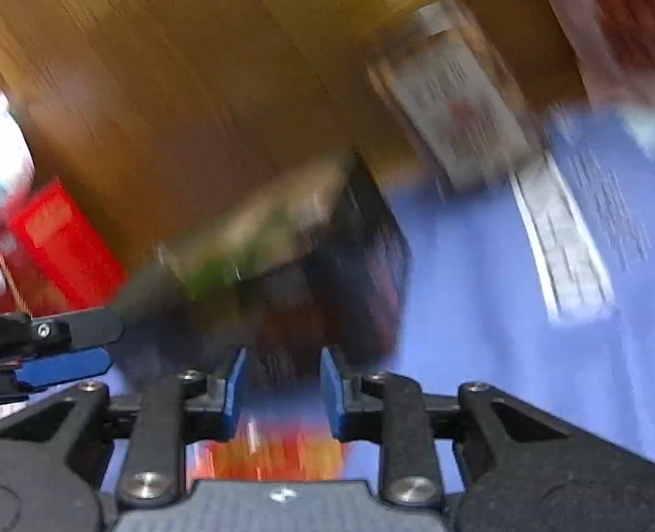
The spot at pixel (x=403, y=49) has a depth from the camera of 278 millimeters.
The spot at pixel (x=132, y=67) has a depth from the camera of 397 millimeters.
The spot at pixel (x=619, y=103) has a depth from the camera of 269 millimeters.
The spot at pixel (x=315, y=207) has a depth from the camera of 223 millimeters.
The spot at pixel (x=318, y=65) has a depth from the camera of 376 millimeters.
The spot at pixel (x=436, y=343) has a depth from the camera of 216 millimeters.
